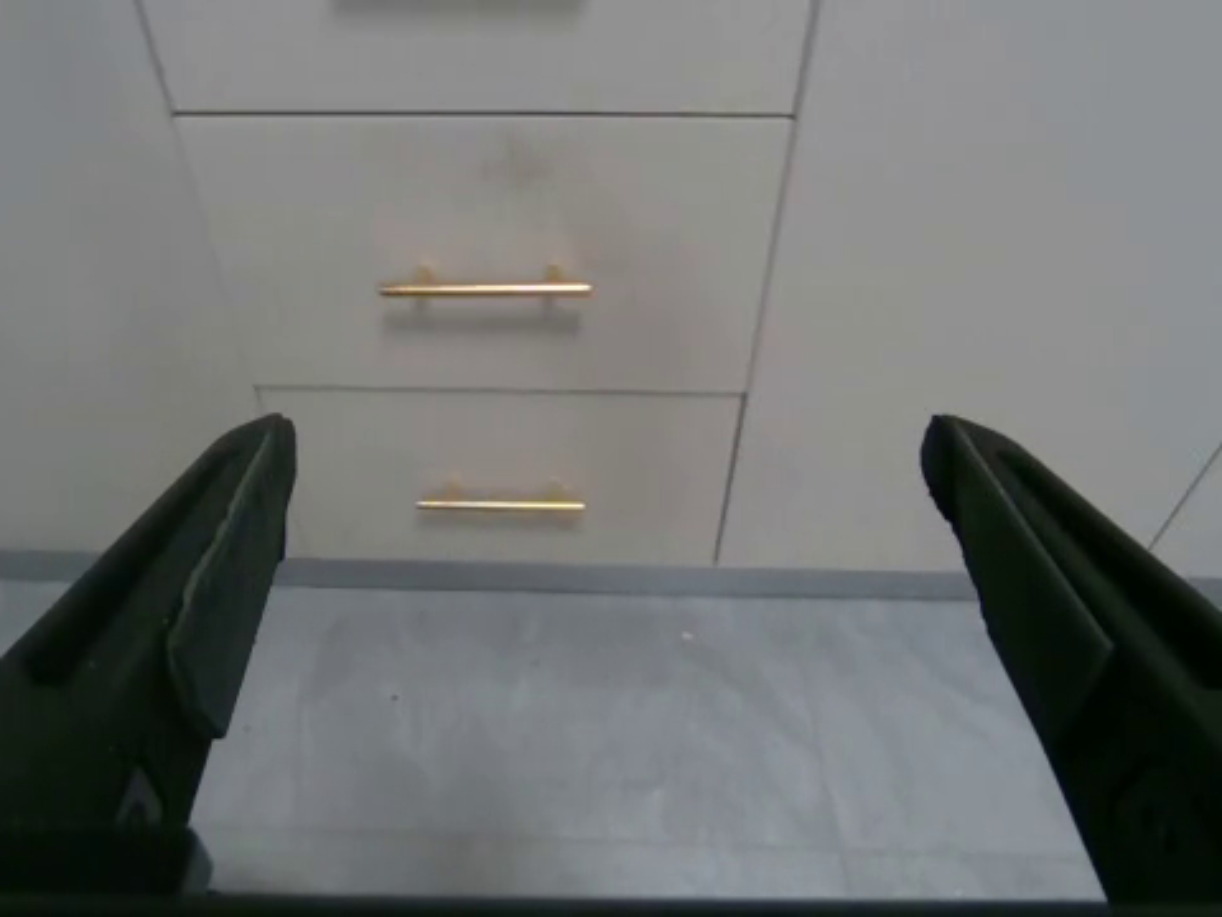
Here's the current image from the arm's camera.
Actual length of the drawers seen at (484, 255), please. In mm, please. About 401 millimetres.
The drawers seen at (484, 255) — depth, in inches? Its depth is about 24.2 inches.
